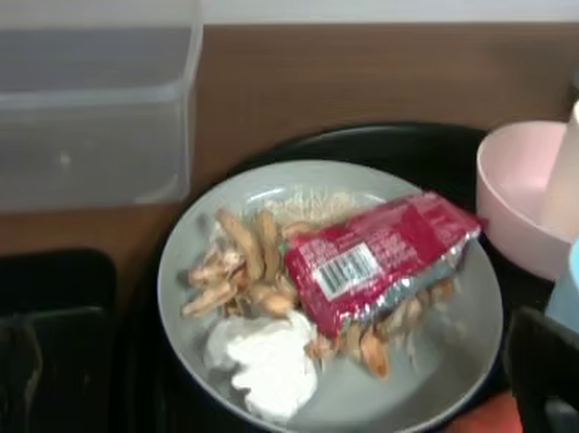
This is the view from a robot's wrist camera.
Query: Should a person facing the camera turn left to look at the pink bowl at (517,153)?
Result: yes
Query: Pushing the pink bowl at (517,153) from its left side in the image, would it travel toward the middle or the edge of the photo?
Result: the edge
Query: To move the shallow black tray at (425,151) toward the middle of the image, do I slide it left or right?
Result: left
